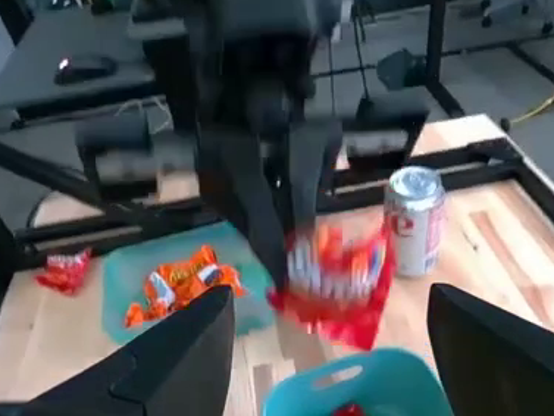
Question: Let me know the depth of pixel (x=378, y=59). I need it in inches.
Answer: The camera is 119.9 in from pixel (x=378, y=59).

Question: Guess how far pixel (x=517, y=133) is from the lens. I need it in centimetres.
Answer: It's 225.6 cm away.

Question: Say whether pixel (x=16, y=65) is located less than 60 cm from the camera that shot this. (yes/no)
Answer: No

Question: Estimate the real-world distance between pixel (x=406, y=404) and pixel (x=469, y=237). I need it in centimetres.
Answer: That's roughly 26.6 cm.

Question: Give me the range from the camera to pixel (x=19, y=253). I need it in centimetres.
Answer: Estimated at 65.9 cm.

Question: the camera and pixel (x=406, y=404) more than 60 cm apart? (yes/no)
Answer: No

